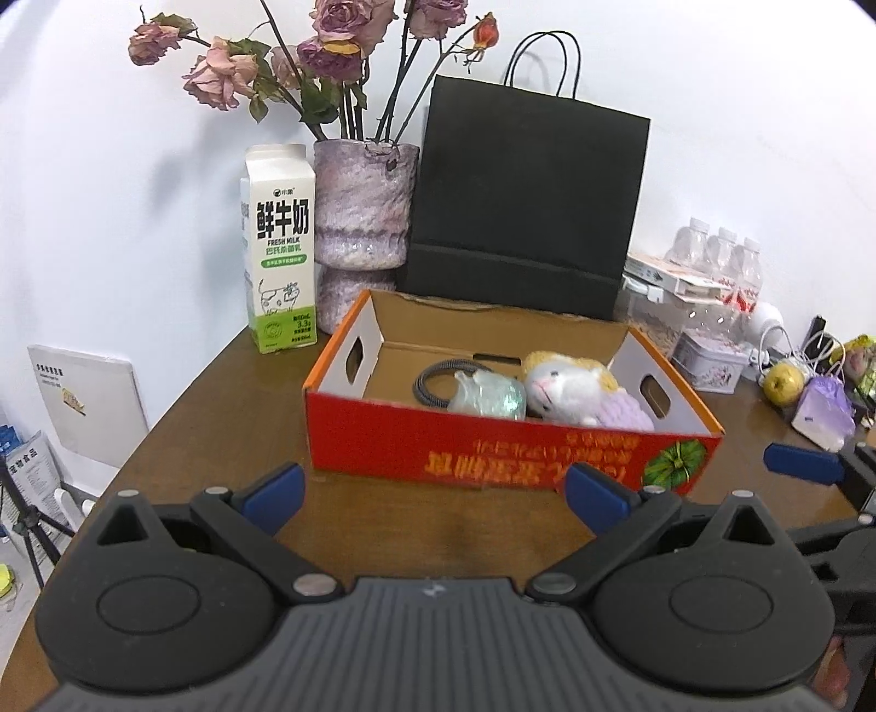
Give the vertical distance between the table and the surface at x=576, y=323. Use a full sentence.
Relative to the table, the height of the surface at x=576, y=323 is 63 millimeters.
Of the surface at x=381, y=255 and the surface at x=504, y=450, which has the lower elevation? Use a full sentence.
Of the surface at x=381, y=255 and the surface at x=504, y=450, the surface at x=504, y=450 is lower.
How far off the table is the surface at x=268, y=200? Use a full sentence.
The surface at x=268, y=200 is 172 millimeters above the table.
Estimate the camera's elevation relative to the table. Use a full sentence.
The camera is 214 millimeters above the table.
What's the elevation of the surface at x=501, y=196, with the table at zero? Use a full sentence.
Relative to the table, the height of the surface at x=501, y=196 is 190 millimeters.
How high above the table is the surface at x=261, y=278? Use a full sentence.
The surface at x=261, y=278 is 89 millimeters above the table.
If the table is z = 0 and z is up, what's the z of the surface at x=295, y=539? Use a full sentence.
Relative to the table, the height of the surface at x=295, y=539 is 0 millimeters.
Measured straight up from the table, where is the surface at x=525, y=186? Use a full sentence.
The surface at x=525, y=186 is 205 millimeters above the table.
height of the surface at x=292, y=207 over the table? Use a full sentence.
The surface at x=292, y=207 is 163 millimeters above the table.
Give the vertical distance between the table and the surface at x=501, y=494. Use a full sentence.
Relative to the table, the height of the surface at x=501, y=494 is 0 millimeters.
